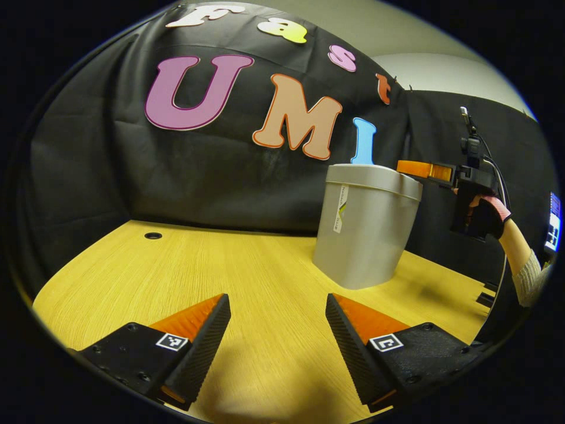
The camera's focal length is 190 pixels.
[INFO] point column 261, row 152 depth from viewpoint: 551 mm.
[INFO] the wooden desk located at column 233, row 265 depth: 402 mm.
[INFO] range point column 220, row 204 to the wooden desk located at column 233, row 265: 244 mm.
[INFO] point column 179, row 153 minus point column 382, row 188 depth: 137 mm.
[INFO] point column 291, row 297 ↔ point column 246, row 105 distance: 570 mm.
